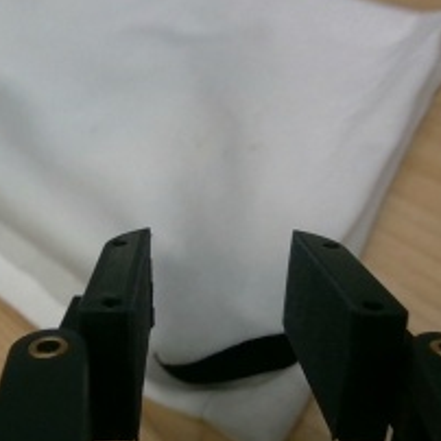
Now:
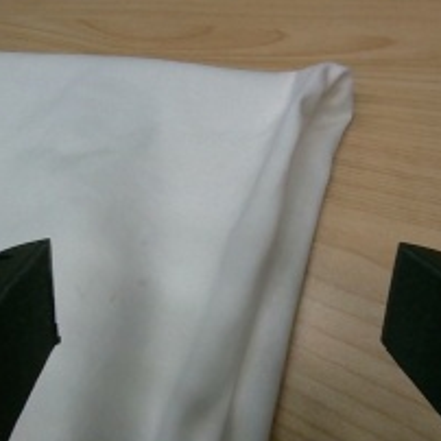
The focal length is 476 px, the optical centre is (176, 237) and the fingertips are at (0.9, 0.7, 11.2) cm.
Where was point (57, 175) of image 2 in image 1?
[169, 49]
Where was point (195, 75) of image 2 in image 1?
out of view
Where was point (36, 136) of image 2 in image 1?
[150, 11]
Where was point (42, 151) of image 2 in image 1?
[154, 26]
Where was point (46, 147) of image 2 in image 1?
[159, 23]
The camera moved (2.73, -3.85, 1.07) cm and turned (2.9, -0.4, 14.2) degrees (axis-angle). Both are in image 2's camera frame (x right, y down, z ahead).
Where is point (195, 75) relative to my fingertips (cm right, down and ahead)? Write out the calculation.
Match in image 1: out of view, so can't triangulate
Depth ≈ 21.8 cm
Right of the camera = (x - centre x) × depth / focal length = (195 - 176) × 21.8 / 476 = 0.9 cm
Down from the camera = (y - centre y) × depth / focal length = (75 - 237) × 21.8 / 476 = -7.4 cm
From the fingertips = (right, down, depth) - fingertips = (0.9, -7.4, 21.8) - (0.9, 0.7, 11.2) = (0.0, -8.1, 10.6) cm
If I closed now, would that point be between the fingertips? no
